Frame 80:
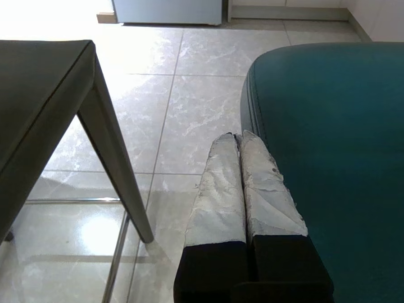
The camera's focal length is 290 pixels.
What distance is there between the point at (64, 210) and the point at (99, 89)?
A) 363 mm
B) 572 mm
B
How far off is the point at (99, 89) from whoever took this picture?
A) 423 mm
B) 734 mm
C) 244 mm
A
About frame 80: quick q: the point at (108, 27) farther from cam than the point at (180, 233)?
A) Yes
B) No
A
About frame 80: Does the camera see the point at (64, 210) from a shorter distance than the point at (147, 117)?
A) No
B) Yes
B
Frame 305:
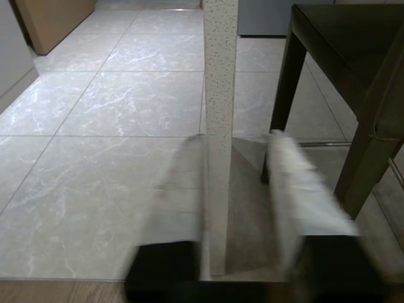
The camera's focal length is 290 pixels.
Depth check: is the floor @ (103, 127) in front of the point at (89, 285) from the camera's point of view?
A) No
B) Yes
A
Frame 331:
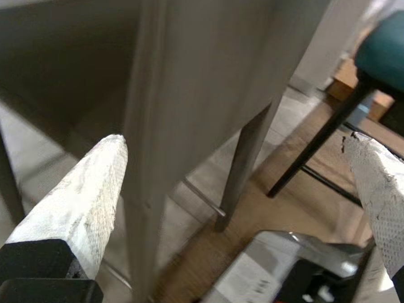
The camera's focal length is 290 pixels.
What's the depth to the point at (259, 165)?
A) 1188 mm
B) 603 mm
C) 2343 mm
A
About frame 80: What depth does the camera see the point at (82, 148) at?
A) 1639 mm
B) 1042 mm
B
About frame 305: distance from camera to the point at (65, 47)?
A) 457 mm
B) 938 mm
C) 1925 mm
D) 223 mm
C
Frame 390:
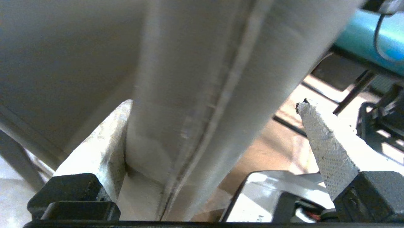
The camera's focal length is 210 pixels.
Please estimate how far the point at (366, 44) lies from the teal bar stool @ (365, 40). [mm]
9 mm
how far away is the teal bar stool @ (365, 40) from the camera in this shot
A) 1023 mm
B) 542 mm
B
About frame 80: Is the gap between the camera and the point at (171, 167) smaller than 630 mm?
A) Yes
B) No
B
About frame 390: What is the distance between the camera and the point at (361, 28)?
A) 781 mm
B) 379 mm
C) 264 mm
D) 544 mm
D
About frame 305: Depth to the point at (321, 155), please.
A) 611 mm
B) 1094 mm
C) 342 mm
B
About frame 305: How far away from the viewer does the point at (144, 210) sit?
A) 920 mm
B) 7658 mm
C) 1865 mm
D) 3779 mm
A
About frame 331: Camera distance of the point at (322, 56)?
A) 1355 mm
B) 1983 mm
A
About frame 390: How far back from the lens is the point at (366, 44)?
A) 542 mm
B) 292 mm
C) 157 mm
A
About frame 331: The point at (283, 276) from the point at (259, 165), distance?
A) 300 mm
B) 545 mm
B
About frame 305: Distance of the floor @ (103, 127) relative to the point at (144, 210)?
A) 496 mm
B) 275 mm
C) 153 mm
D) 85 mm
A
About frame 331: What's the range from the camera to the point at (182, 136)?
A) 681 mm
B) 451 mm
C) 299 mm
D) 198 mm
C
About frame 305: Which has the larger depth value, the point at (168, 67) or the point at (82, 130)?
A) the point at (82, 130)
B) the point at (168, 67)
B
